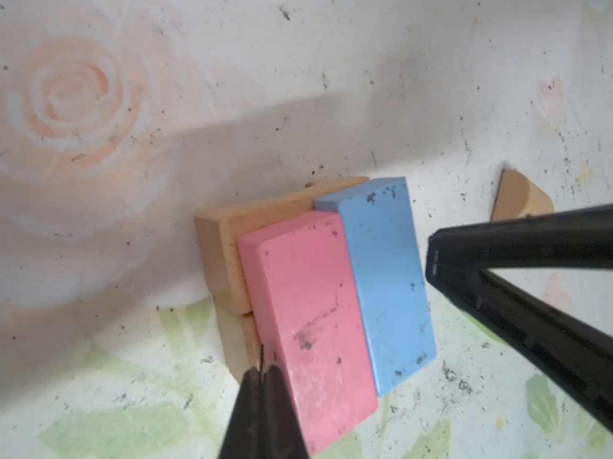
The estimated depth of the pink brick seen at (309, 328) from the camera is 102 millimeters.
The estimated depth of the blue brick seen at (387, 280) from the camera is 117 millimeters.
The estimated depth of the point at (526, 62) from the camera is 233 millimeters.
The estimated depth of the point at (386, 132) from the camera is 173 millimeters.
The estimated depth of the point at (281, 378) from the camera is 92 millimeters.
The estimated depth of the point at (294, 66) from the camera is 142 millimeters.
